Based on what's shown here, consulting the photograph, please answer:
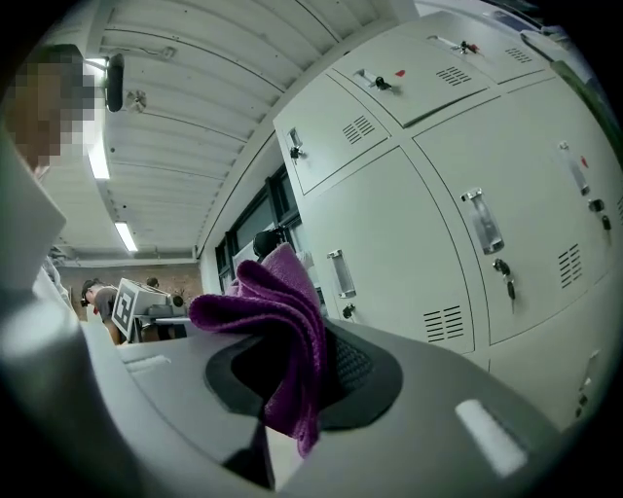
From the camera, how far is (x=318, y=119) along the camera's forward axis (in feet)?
1.23

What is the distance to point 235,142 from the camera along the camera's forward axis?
148.8 cm

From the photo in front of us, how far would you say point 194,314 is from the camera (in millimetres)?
69

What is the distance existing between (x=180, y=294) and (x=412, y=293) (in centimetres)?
494.6

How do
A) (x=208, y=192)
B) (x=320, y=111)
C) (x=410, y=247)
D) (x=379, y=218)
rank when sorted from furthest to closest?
(x=208, y=192), (x=320, y=111), (x=379, y=218), (x=410, y=247)

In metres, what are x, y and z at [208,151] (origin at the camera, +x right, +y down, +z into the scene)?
(-1.260, -1.179, 1.434)

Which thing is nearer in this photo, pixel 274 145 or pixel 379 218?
pixel 379 218

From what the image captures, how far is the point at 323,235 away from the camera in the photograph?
0.36 metres

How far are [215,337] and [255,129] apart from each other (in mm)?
2070

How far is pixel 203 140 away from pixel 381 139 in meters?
1.98

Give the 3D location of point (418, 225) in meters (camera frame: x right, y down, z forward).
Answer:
(0.196, -0.037, 0.231)

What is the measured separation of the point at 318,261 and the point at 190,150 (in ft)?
6.89

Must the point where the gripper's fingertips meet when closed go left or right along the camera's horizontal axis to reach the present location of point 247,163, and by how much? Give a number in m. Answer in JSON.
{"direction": "left", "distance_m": 0.785}

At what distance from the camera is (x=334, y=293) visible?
1.117ft

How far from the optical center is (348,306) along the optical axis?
0.31m

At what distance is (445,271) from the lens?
0.654 feet

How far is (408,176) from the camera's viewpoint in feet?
0.78

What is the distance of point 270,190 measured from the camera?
1851 millimetres

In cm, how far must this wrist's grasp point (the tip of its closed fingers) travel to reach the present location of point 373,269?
22.4

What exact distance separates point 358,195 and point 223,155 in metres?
2.09

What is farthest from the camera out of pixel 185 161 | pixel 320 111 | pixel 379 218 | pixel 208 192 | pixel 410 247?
pixel 208 192

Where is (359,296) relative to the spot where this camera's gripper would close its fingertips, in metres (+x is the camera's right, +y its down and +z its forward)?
(0.114, 0.056, 0.194)

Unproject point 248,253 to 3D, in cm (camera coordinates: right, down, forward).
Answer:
(-105.0, 13.2, 241.5)

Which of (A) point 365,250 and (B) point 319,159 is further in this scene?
(B) point 319,159

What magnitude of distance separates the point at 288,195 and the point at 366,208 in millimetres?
1708

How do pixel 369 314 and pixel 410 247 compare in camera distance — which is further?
pixel 369 314

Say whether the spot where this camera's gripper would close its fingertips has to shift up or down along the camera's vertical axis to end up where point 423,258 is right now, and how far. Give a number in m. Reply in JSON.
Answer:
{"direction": "up", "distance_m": 0.031}
